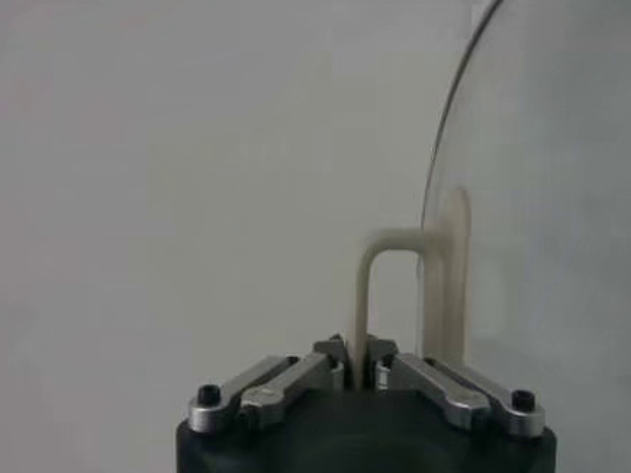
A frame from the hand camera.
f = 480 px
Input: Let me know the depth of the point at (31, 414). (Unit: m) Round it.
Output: 0.63 m.
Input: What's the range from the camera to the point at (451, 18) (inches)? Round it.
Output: 21 in.
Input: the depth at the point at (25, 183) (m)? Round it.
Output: 0.58 m.
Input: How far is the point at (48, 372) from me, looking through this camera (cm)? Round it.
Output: 62 cm.
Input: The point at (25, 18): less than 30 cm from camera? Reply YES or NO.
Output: NO.
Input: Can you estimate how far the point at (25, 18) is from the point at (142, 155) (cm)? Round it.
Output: 20 cm.
